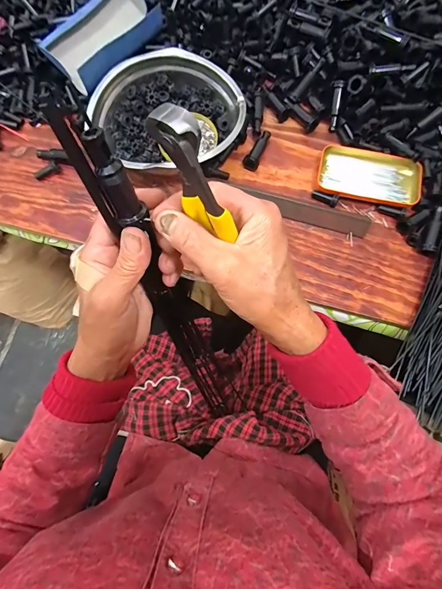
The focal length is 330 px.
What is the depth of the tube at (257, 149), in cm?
49.3
